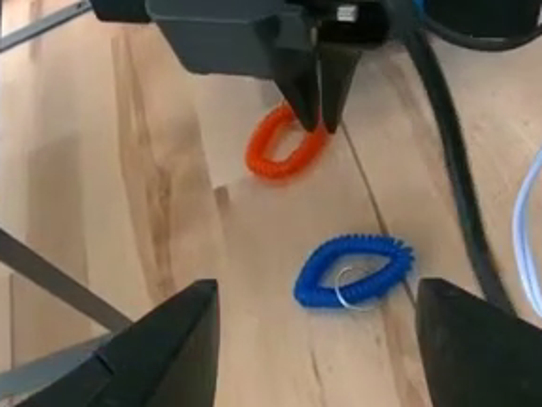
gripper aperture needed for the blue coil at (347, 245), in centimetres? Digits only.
3.6

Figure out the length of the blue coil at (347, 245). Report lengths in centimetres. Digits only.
5.4

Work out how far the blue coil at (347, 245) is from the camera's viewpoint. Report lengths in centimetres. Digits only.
31.3

